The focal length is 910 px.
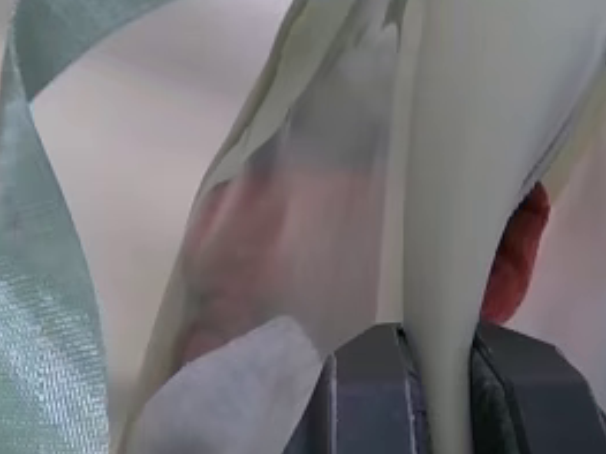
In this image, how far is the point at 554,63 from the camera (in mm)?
109

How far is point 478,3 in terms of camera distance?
0.354 feet

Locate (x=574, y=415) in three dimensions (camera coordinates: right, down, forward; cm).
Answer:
(2.2, 1.5, 7.0)

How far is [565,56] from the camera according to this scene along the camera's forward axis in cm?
11.1

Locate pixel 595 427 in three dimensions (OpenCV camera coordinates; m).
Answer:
(0.023, 0.016, 0.070)

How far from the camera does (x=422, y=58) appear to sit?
0.102 metres

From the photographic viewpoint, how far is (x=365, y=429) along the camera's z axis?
0.069 meters

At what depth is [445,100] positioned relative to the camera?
0.099 meters

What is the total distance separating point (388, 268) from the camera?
93 millimetres

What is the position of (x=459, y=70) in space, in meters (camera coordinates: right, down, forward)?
(0.017, -0.017, 0.101)

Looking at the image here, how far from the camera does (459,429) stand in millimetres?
75

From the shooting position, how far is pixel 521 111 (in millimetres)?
101
